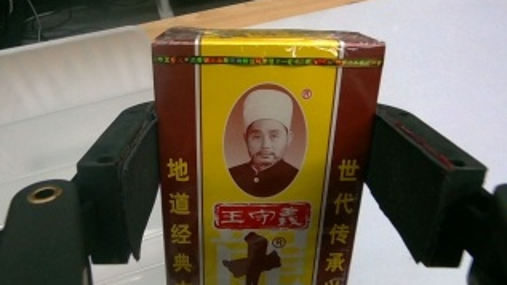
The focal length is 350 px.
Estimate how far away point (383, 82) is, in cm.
34.1
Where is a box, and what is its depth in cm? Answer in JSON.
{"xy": [264, 93], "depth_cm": 8.5}
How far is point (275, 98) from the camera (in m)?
0.086
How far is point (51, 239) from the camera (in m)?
0.054
